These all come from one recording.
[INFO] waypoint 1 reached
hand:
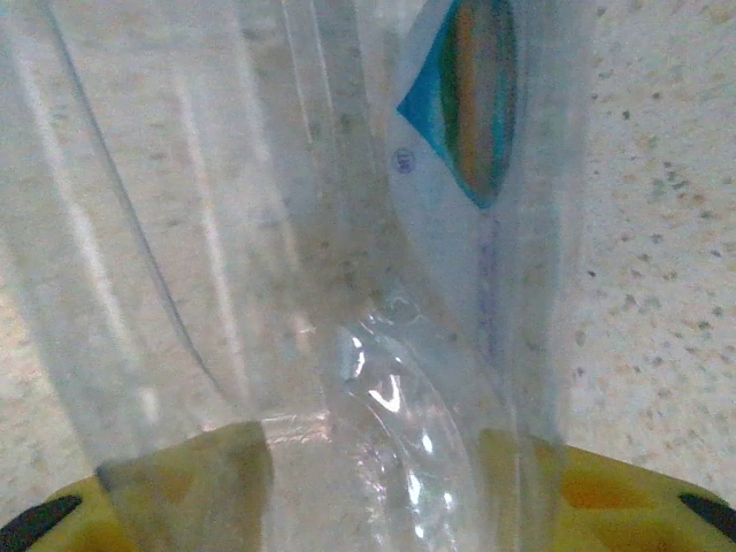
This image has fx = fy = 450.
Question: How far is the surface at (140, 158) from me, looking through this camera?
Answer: 100 mm.

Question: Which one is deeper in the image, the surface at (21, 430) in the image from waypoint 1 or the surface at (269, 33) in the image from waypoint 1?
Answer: That's the surface at (21, 430) in the image from waypoint 1.

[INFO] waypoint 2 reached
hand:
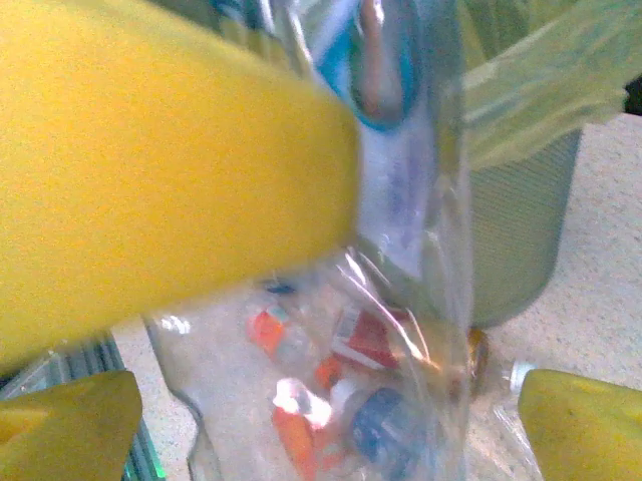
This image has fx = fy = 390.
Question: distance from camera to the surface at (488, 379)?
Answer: About 371 mm.

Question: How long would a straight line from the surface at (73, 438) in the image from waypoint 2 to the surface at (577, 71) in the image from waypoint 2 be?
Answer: About 226 mm apart.

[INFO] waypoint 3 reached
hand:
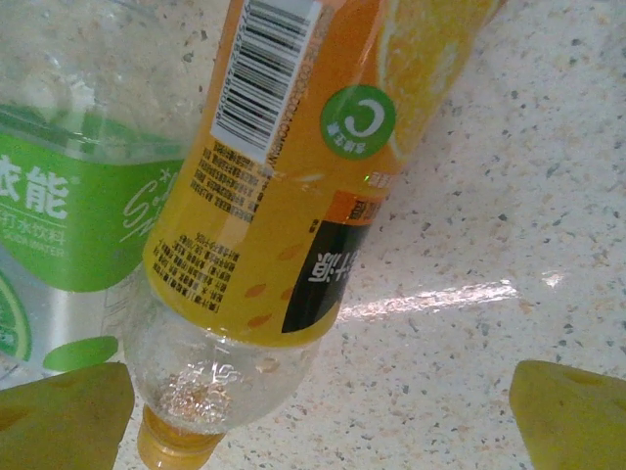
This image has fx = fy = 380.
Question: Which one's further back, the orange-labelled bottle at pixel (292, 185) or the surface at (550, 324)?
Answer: I'd go with the surface at (550, 324).

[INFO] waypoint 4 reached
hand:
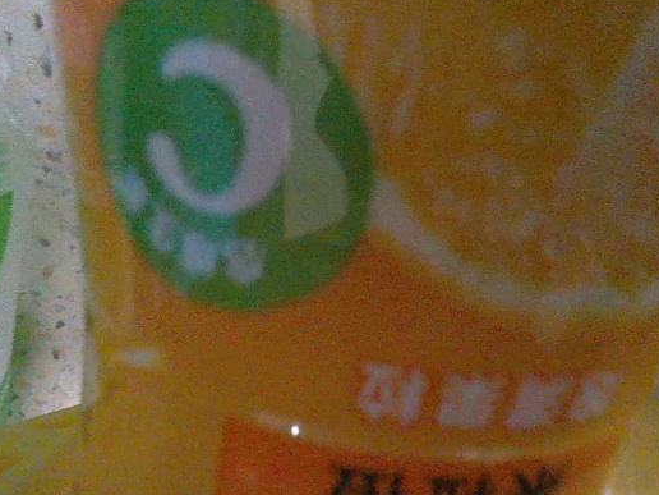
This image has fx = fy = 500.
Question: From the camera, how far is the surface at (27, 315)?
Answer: 109 mm from the camera.

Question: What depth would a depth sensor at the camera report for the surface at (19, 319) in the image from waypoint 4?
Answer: Somewhere near 110 mm.

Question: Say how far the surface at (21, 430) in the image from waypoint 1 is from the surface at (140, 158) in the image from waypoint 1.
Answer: They're about 87 mm apart.

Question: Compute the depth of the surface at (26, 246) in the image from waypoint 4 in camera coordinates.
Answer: Roughly 102 mm.

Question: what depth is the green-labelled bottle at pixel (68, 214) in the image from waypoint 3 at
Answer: The depth is 104 mm.

